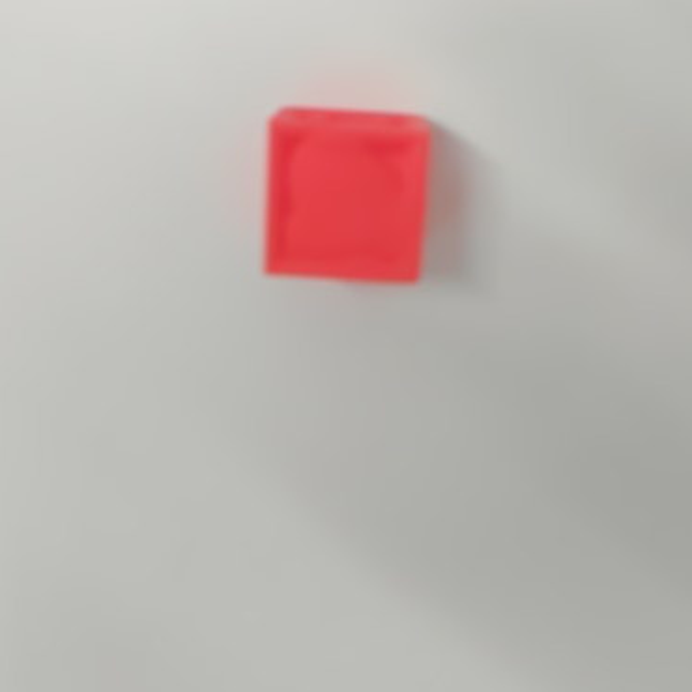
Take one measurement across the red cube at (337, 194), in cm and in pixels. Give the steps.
Real size ≈ 5.3 cm
Endpoints: (270, 191), (425, 200)
Size in pixels = √((425 - 270)² + (200 - 191)²) = 155 px
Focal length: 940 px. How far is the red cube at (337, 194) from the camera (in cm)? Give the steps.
Depth = focal length · real size / size in pixels = 940 · 5.3 / 155 = 32.1 cm
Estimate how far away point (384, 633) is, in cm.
42.9
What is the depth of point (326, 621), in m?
0.43
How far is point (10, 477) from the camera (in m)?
0.41
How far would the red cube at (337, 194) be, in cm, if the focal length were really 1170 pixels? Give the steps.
Depth = focal length · real size / size in pixels = 1170 · 5.3 / 155 = 40.0 cm
